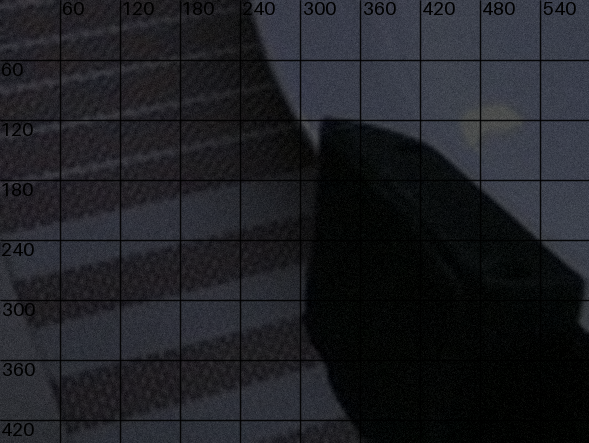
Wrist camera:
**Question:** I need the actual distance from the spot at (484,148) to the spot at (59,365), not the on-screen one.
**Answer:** around 115 millimeters

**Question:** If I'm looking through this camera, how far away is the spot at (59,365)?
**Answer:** around 192 millimeters

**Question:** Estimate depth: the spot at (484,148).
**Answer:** around 246 millimeters

